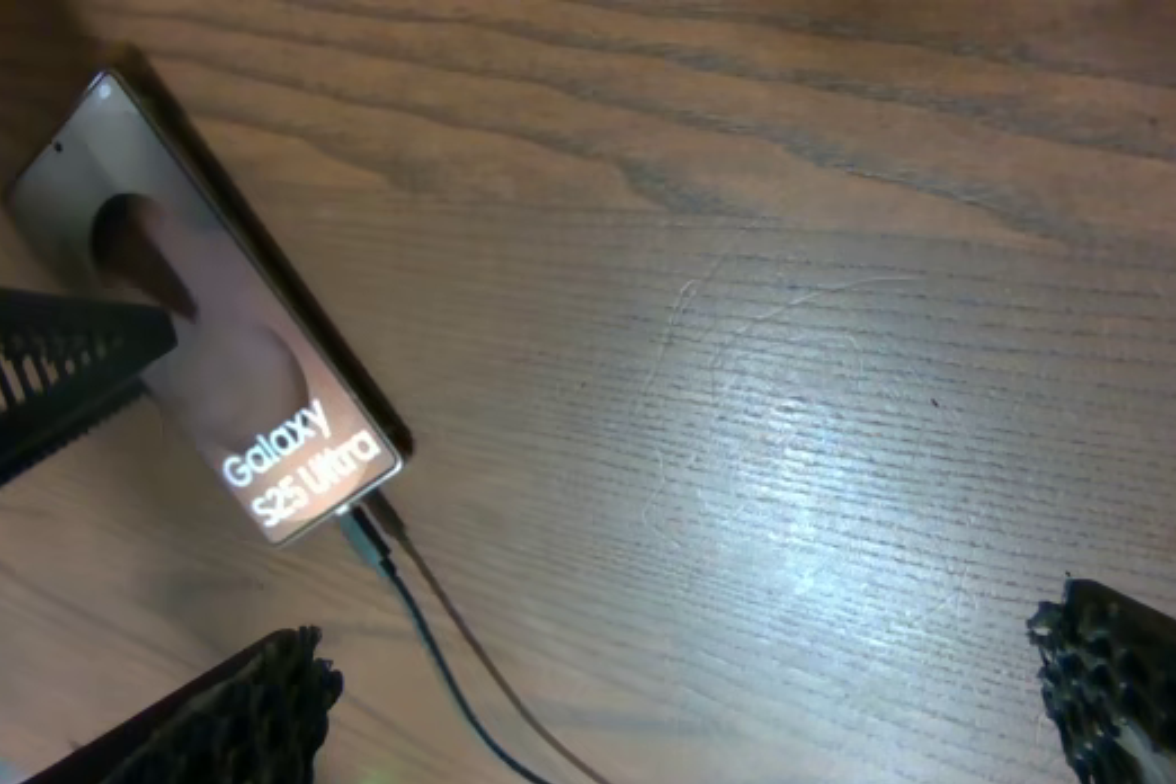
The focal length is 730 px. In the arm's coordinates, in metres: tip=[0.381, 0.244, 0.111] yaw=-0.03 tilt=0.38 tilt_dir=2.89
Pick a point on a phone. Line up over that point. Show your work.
Phone: pixel (136, 221)
Where the gripper would land: (820, 391)
Error right in the image ≈ -0.241 m
Error up in the image ≈ 0.036 m
Image right, in the arm's axes = (cos(yaw), sin(yaw)) = (cos(-0.03), sin(-0.03)) = (1.000, -0.030)
Image up, in the arm's axes = (-sin(yaw), cos(yaw)) = (0.030, 1.000)
Move = error right × image right + error up × image up = -0.241 × (1.000, -0.030) + 0.036 × (0.030, 1.000) = (-0.240, 0.043) m
New position = tip + move = (0.381, 0.244) + (-0.240, 0.043) = (0.141, 0.287) m
Length of the move = √((-0.240)² + 0.043²) = 0.244 m
Lined up to begin with (within 0.02 m)? 0.244 ≥ 0.02, so no
